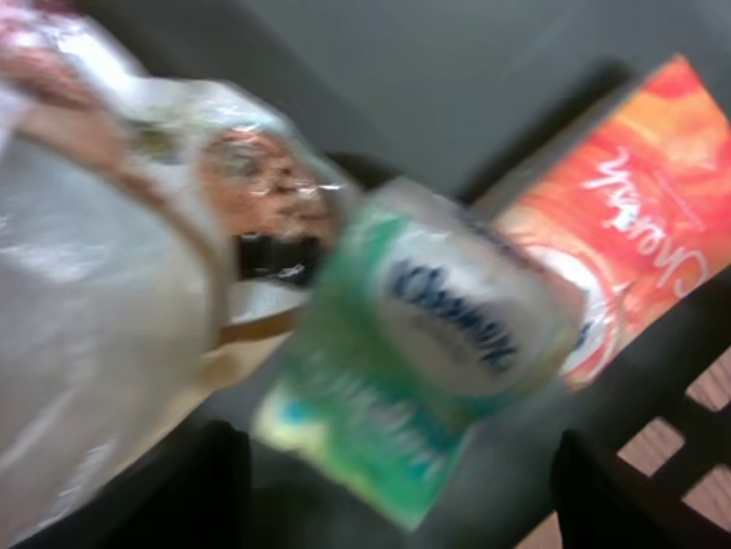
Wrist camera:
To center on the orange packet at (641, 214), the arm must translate right.
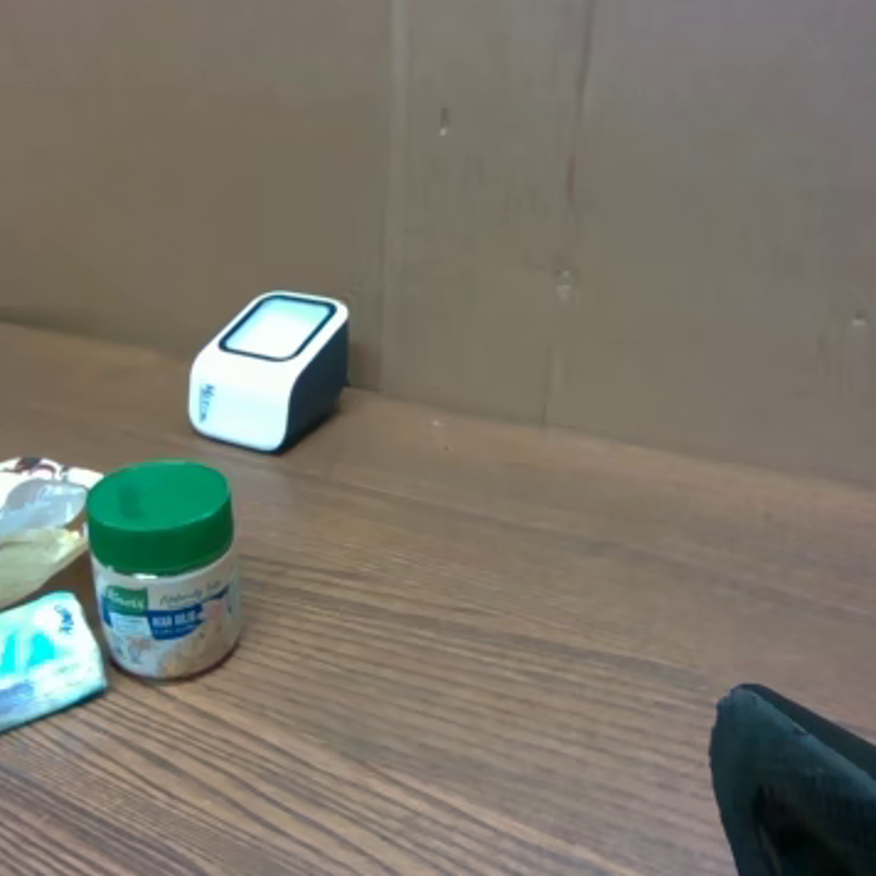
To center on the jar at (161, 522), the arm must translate left.
